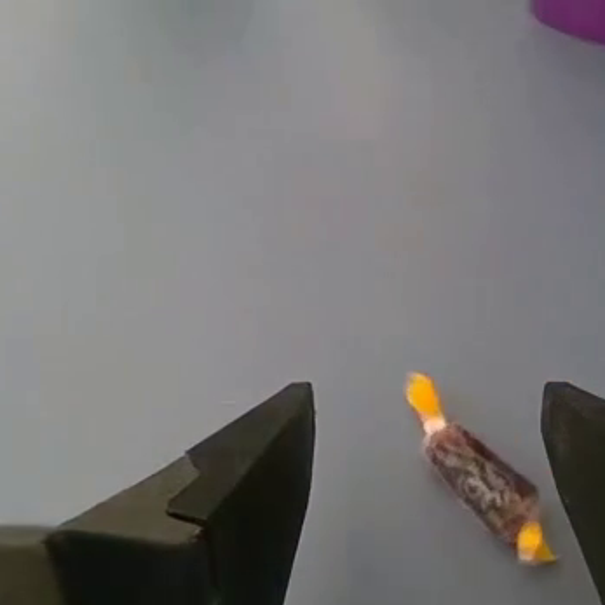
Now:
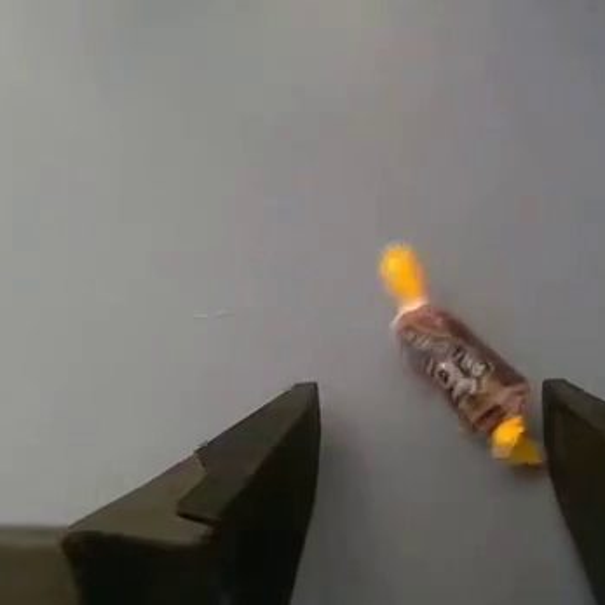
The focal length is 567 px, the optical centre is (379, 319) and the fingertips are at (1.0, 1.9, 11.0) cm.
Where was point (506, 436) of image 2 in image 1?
[528, 542]
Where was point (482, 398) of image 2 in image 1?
[506, 508]
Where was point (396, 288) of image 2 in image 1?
[421, 406]
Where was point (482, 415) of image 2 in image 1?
[506, 522]
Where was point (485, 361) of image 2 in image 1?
[504, 476]
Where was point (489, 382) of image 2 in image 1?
[510, 495]
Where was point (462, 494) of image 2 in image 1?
[485, 591]
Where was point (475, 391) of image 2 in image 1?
[500, 503]
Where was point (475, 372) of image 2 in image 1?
[498, 486]
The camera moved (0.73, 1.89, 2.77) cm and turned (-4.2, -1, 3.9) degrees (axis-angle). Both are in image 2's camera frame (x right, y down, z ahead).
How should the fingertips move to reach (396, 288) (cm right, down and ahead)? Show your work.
In image 1: (421, 406)
Lens distortion: small
Without the rotation = (421, 406) rotated by (4.2, 1, -3.9) degrees = (435, 361)
Disparity in y = 361 - 288 = 73 px
Pixels from centre = 361 - 319 = 42 px
Depth = (focal length * move down - pixels from centre * move ahead) / disparity = (567 * 1.89 - 42 * 2.77) / 73 = (1071.63 - 116.34) / 73 = 955.29 / 73 = 13.1 cm
Right of the camera = (x - centre x) * depth / focal length = (396 - 379) * 13.1 / 567 = 0.4 cm
Down from the camera = (y - centre y) * depth / focal length = (288 - 319) * 13.1 / 567 = -0.7 cm
From the fingertips = (right, down, depth) - fingertips = (0.4, -0.7, 13.1) - (1.0, 1.9, 11.0) = (-0.6, -2.6, 2.1) cm
Between the fingers? no
